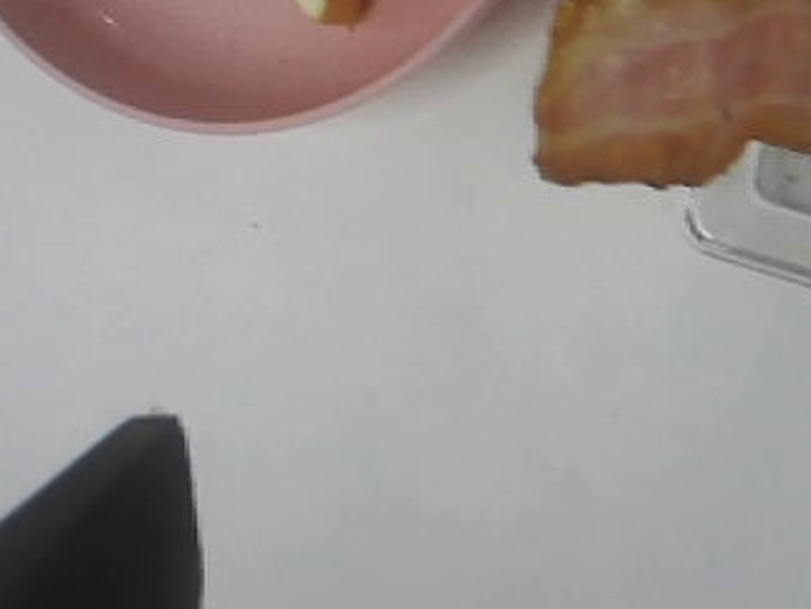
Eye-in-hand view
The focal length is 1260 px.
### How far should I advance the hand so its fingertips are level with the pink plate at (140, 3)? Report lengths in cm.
around 25 cm

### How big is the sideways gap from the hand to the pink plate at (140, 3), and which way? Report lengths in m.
0.11 m left

